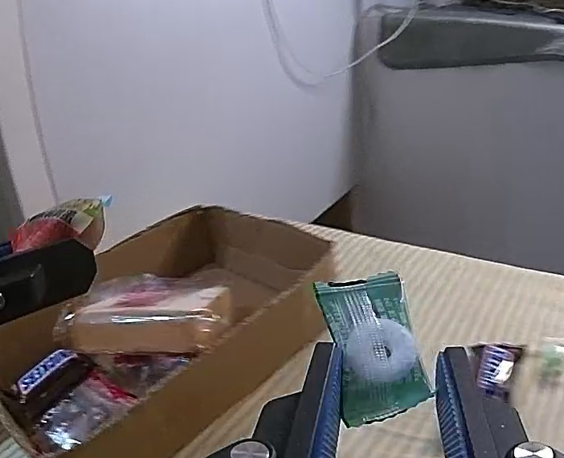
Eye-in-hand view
extra depth of the point at x=161, y=256 over the point at x=388, y=349 - 30.7 cm
camera depth of the point at x=443, y=130 - 79.1 cm
the dark wrapper at pixel x=498, y=365/the point at x=548, y=139 farther from lens - the point at x=548, y=139
